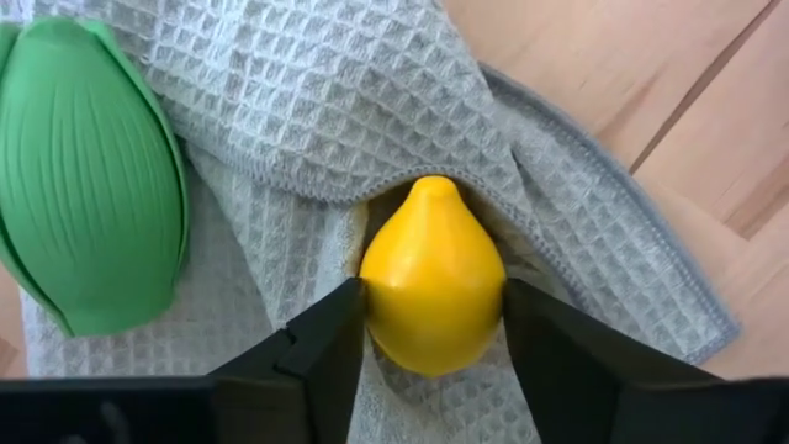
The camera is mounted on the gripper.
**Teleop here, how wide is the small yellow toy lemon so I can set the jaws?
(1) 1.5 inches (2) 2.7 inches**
1

